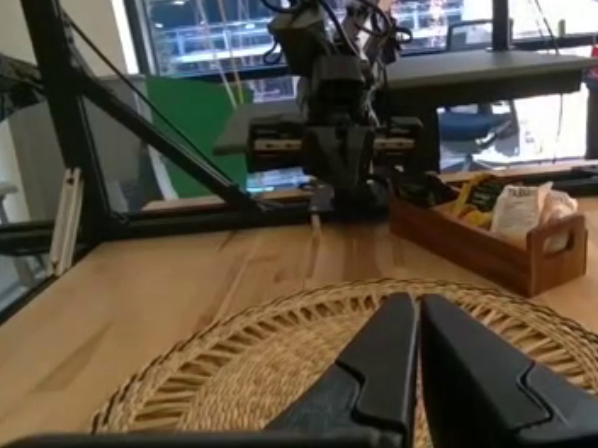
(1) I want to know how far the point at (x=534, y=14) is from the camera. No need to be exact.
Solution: I'd say 3.38m.
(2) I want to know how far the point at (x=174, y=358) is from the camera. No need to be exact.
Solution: I'd say 0.47m.
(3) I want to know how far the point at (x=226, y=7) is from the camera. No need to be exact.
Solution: I'd say 3.32m.
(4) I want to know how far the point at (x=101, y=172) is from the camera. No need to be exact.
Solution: I'd say 0.78m.
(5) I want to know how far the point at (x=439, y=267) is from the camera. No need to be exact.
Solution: I'd say 0.57m.
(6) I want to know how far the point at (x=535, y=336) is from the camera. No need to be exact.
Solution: I'd say 0.41m.
